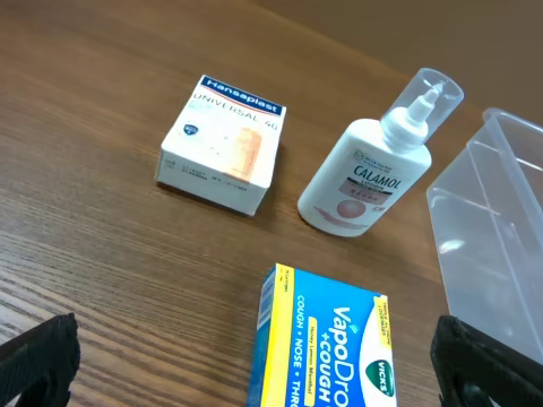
* **grip width for the white Hansaplast box at pixel (221, 144) (inches):** 3.1
* **camera range to the white Hansaplast box at pixel (221, 144) (inches):** 10.5
* **the Calamol bottle at pixel (370, 170) depth (from camera) (inches):** 9.6
